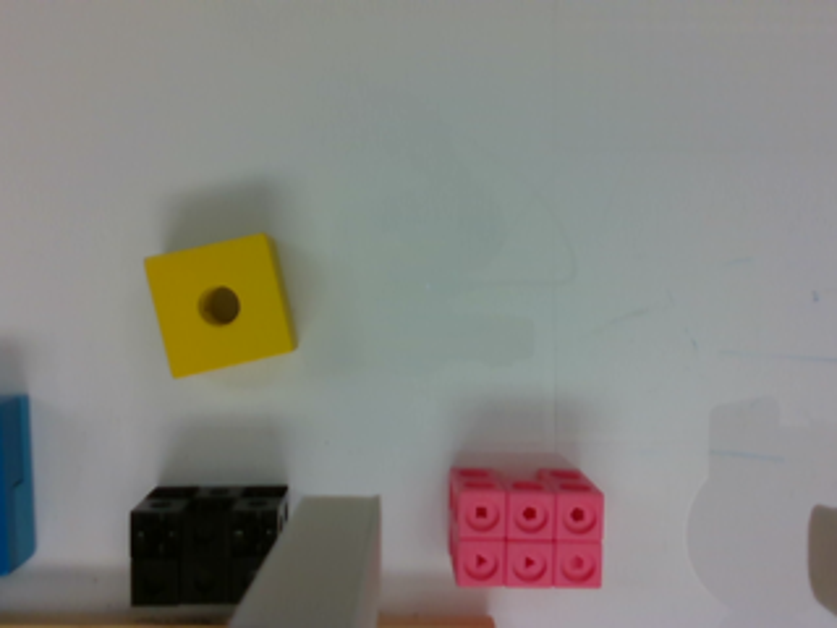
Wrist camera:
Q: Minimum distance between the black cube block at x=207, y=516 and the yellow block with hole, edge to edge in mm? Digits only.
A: 51
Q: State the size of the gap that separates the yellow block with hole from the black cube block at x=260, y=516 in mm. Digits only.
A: 54
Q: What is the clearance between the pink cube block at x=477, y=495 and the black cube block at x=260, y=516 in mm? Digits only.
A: 68
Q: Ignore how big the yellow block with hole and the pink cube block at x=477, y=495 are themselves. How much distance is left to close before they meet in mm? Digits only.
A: 85
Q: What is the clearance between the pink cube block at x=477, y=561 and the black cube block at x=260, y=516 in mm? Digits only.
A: 69
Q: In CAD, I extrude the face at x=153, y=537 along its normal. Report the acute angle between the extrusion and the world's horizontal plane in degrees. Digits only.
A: 85
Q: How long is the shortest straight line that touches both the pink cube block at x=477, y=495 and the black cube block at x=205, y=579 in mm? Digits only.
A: 89
